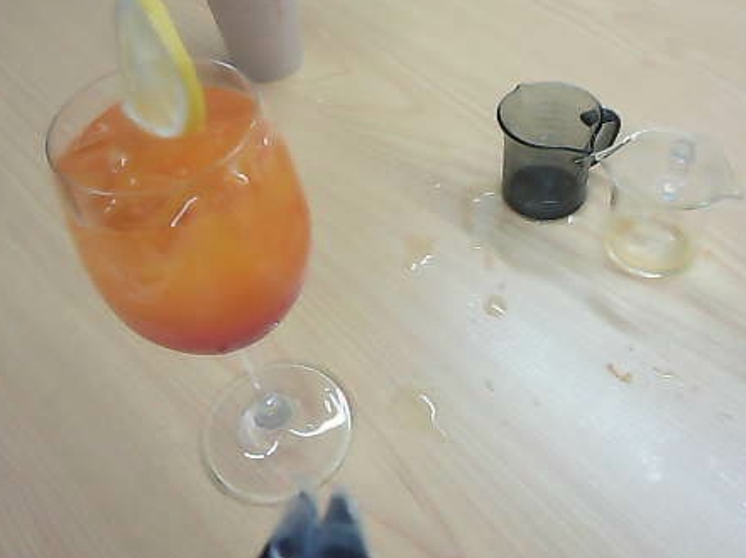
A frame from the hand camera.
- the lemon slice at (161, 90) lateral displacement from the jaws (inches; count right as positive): -2.7
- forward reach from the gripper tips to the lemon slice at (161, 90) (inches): 6.5
